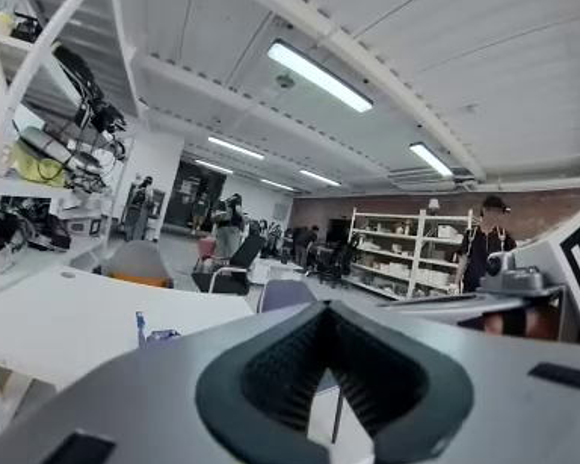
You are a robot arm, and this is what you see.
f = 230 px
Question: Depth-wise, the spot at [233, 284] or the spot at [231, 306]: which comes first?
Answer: the spot at [231, 306]

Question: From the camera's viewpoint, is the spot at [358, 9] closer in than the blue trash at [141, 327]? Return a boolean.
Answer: false

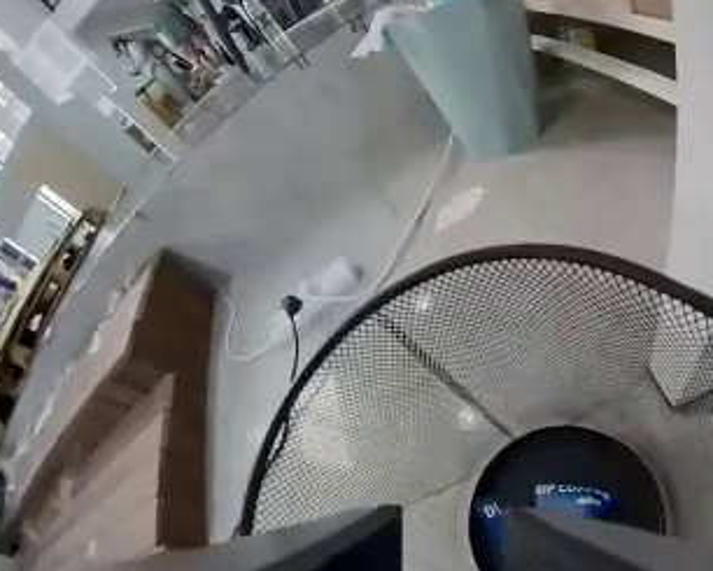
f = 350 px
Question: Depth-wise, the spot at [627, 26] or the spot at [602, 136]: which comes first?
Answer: the spot at [627, 26]

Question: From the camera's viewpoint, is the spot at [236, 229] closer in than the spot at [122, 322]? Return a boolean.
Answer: false

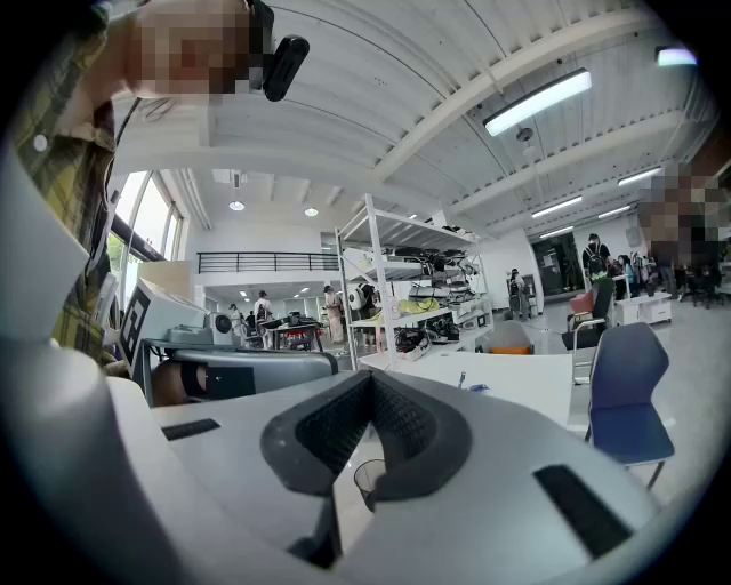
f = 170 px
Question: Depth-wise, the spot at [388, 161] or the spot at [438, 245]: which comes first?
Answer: the spot at [388, 161]

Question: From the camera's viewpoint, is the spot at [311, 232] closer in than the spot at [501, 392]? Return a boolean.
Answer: false

